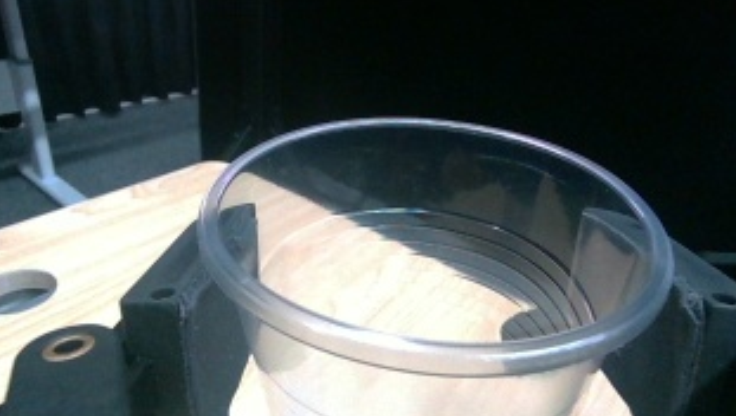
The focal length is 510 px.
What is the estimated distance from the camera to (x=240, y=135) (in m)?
1.517

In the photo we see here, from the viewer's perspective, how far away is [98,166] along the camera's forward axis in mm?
1793

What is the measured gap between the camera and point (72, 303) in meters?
0.343

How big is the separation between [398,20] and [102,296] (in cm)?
85.8

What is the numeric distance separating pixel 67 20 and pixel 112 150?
1.720ft

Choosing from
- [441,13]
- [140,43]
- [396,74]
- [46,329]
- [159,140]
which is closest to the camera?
[46,329]

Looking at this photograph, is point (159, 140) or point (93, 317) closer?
point (93, 317)

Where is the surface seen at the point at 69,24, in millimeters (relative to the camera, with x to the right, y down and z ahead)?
(-1132, -697, 1957)

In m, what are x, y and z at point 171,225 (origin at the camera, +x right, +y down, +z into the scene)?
(-0.170, 0.016, 0.442)

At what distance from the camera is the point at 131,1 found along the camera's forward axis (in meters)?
2.110

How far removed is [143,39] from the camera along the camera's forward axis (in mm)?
2213

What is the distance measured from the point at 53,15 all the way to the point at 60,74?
0.217 metres

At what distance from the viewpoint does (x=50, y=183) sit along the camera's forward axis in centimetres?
157.6

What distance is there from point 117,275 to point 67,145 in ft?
5.989

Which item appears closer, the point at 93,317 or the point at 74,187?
the point at 93,317

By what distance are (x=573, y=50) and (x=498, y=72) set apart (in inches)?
5.38

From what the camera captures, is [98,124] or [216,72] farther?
[98,124]

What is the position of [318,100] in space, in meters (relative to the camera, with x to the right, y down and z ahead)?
(-0.122, -0.264, 1.273)

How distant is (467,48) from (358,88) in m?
0.300

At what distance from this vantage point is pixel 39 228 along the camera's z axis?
0.415 m

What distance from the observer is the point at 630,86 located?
0.779 metres

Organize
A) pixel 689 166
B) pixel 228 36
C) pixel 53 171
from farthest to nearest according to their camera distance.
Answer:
pixel 53 171 → pixel 228 36 → pixel 689 166

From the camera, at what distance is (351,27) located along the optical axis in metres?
1.139
